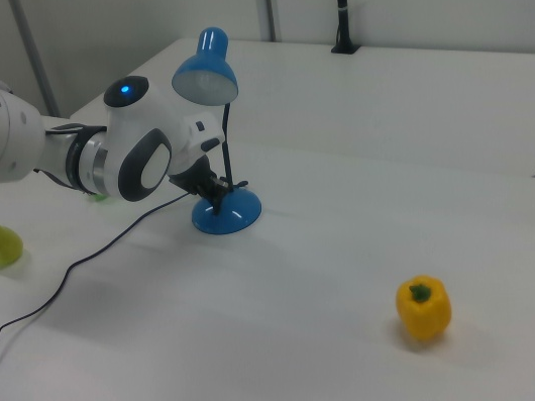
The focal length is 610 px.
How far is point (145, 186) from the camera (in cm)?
89.3
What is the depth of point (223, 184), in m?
1.082
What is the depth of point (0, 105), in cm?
66.3
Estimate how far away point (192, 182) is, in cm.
104.6
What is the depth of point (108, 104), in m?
0.879
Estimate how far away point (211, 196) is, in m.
1.127
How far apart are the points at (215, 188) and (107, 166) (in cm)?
29.8
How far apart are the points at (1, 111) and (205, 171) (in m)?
0.435
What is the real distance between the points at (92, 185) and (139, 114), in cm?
12.7
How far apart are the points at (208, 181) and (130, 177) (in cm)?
21.8
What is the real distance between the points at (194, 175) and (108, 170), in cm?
19.4
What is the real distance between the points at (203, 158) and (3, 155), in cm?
41.7
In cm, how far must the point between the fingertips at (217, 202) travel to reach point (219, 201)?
2.4
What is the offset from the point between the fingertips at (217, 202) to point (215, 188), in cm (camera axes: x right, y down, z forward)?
0.0, -2.8, -4.5
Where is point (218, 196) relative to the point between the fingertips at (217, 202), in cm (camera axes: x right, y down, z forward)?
0.8, -1.4, -7.0
